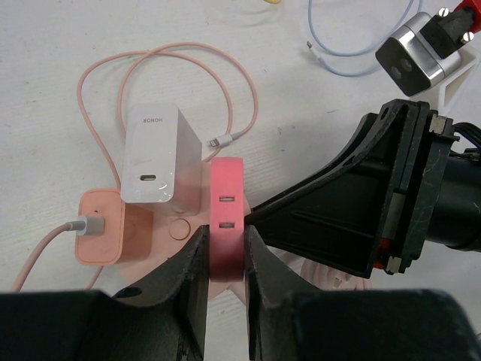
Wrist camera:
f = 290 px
If a cursor moved straight across the picture from right to left, would it pass the silver charger at 414,60 before the white charger at 158,158?
yes

For someone standing behind the camera and looking the same way, is the silver charger at 414,60 to their left or right?
right

Counting pixel rows from the top of the image, which of the silver charger at 414,60 or the red-pink plug at 225,218 has the lower row index?
the silver charger

Treated as a south-up map, would the red-pink plug at 225,218 lie to the south of the white charger at 158,158?
no

